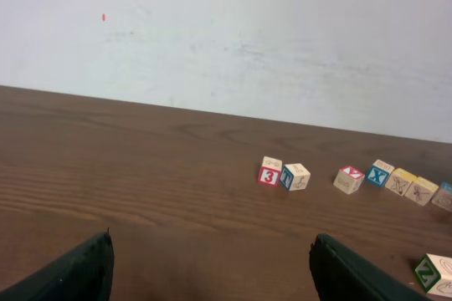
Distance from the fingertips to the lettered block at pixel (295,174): 12.7 inches.
